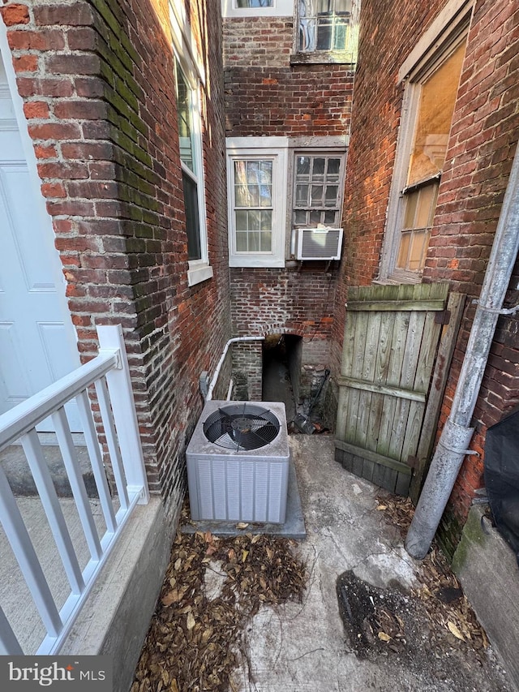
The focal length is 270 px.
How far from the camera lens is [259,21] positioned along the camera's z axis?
3.87m

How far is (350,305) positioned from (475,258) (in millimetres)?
938

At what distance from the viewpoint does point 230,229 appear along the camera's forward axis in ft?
15.2

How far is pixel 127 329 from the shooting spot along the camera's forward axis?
1.37m

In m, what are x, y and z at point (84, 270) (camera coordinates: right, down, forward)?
(-0.82, -0.35, 1.28)

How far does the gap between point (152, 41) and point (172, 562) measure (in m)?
3.14

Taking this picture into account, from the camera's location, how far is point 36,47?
3.44 feet

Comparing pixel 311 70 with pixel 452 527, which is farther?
pixel 311 70

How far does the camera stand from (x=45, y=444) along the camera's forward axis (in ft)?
5.91

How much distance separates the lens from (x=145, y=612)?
1464 millimetres

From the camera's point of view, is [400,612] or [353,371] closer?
[400,612]

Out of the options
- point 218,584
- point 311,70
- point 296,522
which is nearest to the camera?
point 218,584

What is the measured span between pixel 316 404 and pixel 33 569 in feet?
16.5

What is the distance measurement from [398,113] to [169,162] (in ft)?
8.02

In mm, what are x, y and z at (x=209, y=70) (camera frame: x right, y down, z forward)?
(-554, -3052, 3043)

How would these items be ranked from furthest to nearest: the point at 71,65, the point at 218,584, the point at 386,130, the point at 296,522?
the point at 386,130 > the point at 296,522 > the point at 218,584 > the point at 71,65

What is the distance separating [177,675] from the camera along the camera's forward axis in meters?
1.35

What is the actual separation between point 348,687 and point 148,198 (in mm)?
2686

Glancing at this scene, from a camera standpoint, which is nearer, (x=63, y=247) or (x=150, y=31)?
(x=63, y=247)

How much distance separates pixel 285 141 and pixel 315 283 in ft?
7.17

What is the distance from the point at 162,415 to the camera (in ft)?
5.53

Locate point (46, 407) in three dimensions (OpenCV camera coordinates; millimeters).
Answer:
(-727, 210, 936)

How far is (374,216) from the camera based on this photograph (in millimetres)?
3338
